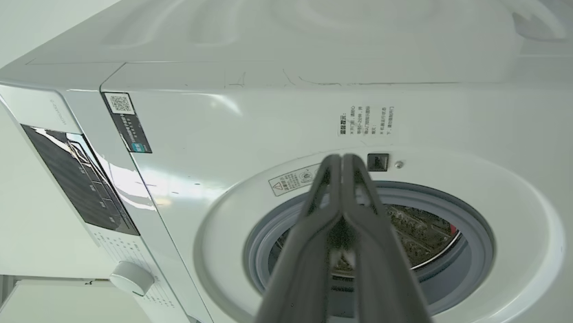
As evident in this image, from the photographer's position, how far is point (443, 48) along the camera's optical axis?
1.060 feet

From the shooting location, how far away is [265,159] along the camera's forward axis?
34.0 cm

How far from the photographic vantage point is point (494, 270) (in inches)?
17.99

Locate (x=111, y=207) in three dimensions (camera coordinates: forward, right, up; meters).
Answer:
(0.428, -0.199, -0.052)

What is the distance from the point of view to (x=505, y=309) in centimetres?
50.6

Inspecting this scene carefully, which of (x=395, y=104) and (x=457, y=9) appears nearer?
(x=395, y=104)

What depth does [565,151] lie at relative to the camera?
29.0 cm

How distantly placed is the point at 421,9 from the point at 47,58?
0.436 meters

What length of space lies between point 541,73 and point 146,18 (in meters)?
0.462

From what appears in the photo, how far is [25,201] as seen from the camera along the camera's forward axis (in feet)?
4.280

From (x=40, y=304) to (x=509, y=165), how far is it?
1.695 metres

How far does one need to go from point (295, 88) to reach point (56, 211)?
132.6cm

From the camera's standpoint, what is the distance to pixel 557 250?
1.296ft

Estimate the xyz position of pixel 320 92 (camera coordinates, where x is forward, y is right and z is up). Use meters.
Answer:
(0.285, 0.029, 0.059)

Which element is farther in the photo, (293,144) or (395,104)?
(293,144)

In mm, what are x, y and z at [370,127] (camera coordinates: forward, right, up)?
(300, 76, 31)

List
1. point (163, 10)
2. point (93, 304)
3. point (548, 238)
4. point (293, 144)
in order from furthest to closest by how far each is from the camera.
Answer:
point (93, 304) > point (163, 10) > point (548, 238) > point (293, 144)

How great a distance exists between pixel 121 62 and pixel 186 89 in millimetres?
98

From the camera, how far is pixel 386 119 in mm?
293

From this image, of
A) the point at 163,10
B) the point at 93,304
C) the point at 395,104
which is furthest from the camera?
the point at 93,304

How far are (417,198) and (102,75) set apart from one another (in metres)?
0.341

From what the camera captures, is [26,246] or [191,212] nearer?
[191,212]

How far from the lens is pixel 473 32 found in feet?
1.157
